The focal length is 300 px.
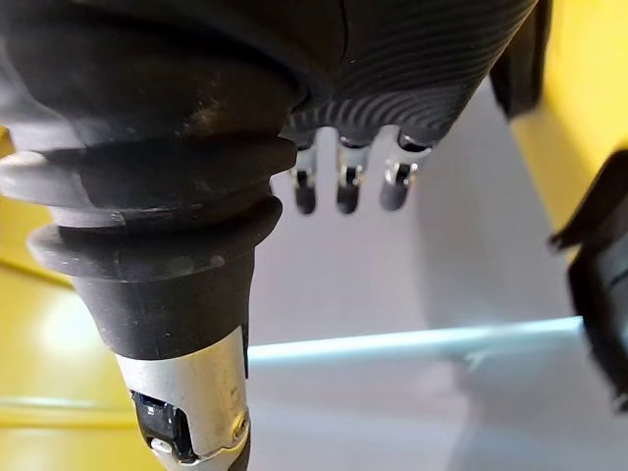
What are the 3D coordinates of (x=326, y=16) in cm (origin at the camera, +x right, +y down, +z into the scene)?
(0.3, -4.1, 5.2)

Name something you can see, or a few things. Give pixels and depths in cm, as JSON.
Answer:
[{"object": "dark ribbed cover", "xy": [422, 59], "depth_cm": 6.8}]

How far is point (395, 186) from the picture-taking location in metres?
0.168

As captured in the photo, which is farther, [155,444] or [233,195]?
[155,444]

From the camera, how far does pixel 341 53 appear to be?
0.061 m

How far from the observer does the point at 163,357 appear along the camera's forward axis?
73 mm

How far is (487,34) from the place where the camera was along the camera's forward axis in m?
0.063

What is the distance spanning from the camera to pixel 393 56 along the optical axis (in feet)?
0.218

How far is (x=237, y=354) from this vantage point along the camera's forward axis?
0.086 m

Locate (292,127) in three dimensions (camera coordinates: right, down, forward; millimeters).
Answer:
(-4, -39, 95)

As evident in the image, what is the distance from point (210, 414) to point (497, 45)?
4.68 inches

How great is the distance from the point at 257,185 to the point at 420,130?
65 millimetres

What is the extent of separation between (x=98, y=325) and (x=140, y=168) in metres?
0.044

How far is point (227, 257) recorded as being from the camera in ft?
0.207

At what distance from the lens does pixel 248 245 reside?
67mm

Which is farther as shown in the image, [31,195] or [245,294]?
[245,294]

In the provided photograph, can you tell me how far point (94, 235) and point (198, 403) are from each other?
0.053 m

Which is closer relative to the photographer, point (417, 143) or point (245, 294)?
point (245, 294)
